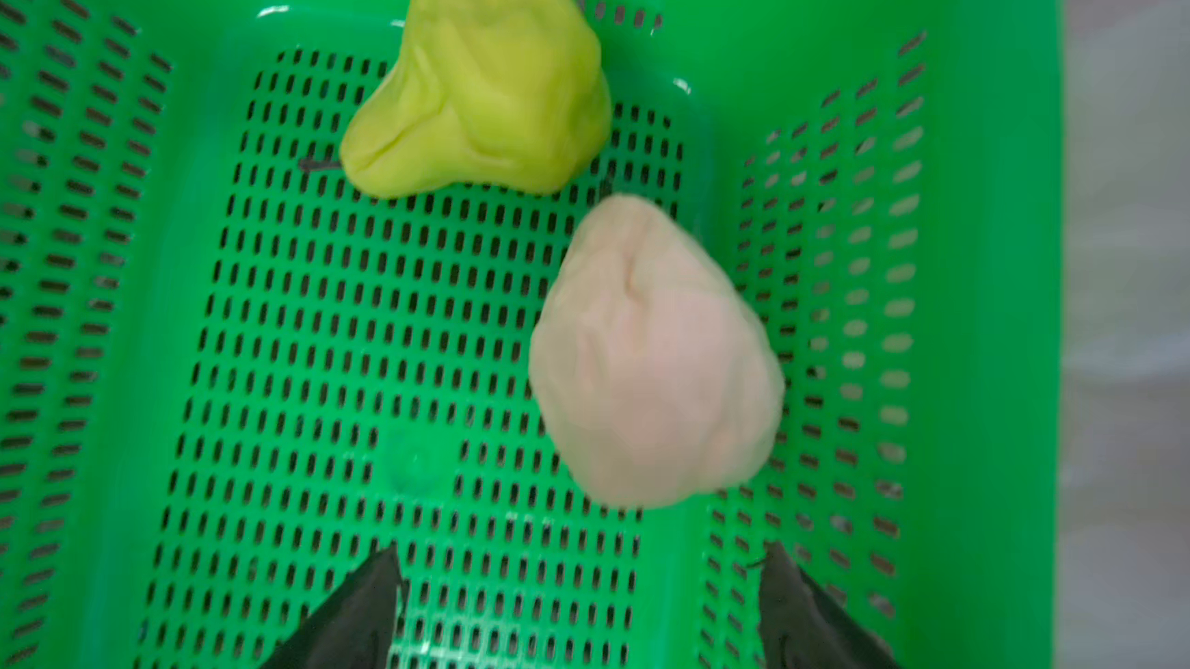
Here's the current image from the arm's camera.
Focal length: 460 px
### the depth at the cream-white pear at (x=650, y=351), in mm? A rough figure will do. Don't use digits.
one hundred fifteen millimetres

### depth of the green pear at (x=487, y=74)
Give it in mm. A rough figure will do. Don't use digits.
one hundred twenty-six millimetres

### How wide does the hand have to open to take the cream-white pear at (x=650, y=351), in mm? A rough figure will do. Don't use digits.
sixty-one millimetres

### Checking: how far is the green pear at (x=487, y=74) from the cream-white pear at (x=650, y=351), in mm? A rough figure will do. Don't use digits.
eighty-three millimetres

